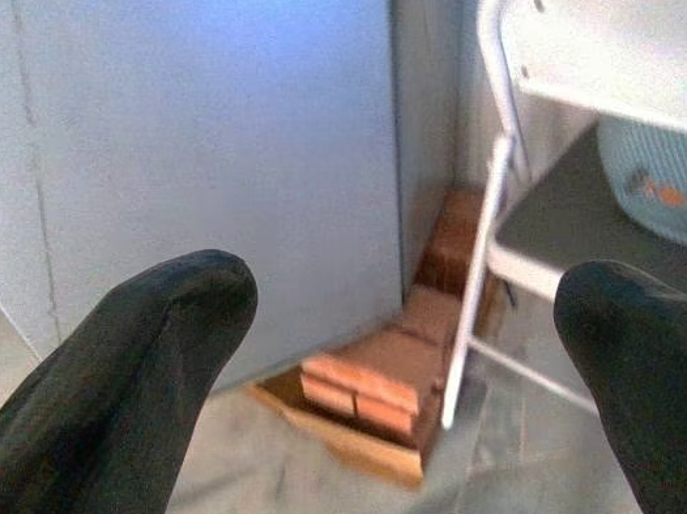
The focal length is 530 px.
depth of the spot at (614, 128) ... 0.534 meters
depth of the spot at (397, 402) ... 0.798 meters
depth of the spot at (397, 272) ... 0.775 meters
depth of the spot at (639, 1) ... 0.383 meters
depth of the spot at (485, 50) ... 0.522 meters
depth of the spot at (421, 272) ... 0.947 meters
